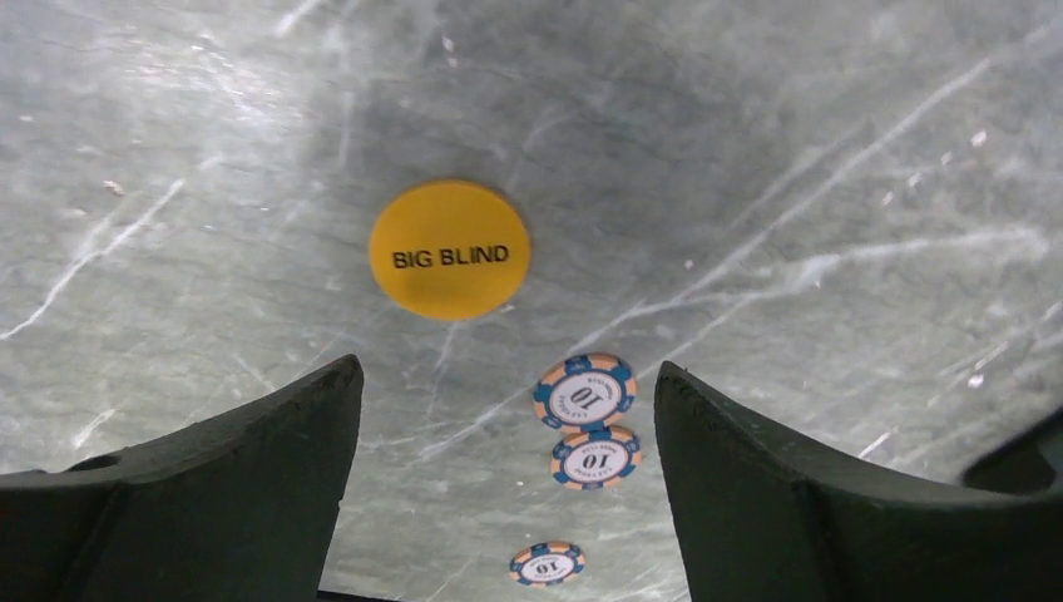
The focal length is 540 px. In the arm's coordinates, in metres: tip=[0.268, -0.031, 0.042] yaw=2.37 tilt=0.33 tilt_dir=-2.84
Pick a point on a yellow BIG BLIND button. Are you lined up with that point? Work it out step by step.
Yellow BIG BLIND button: at (448, 238)
Spot straight below the gripper: (495, 300)
Gap right in the image ~ -0.014 m
Gap up in the image ~ 0.024 m
Image right, in the arm's axes = (cos(yaw), sin(yaw)) = (cos(2.37), sin(2.37)) = (-0.717, 0.697)
Image up, in the arm's axes = (-sin(yaw), cos(yaw)) = (-0.697, -0.717)
Move = gap right * image right + gap up * image up = -0.014 * (-0.717, 0.697) + 0.024 * (-0.697, -0.717) = (-0.007, -0.027) m
New position = tip + move = (0.268, -0.031) + (-0.007, -0.027) = (0.261, -0.058) m
Distance to move = sqrt((-0.007)**2 + (-0.027)**2) = 0.028 m
Lined up (within 0.02 m)? 0.028 >= 0.02, so no
